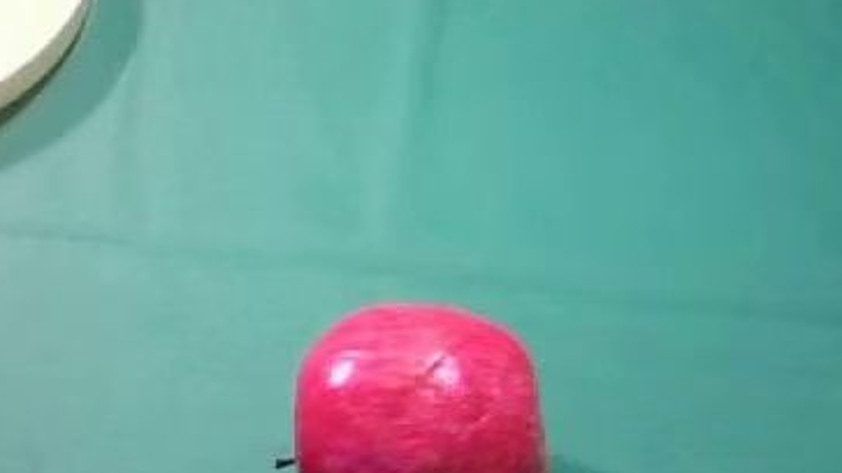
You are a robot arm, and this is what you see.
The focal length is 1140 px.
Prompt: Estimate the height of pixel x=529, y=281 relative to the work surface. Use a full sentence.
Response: Relative to the work surface, the height of pixel x=529, y=281 is 0 millimetres.

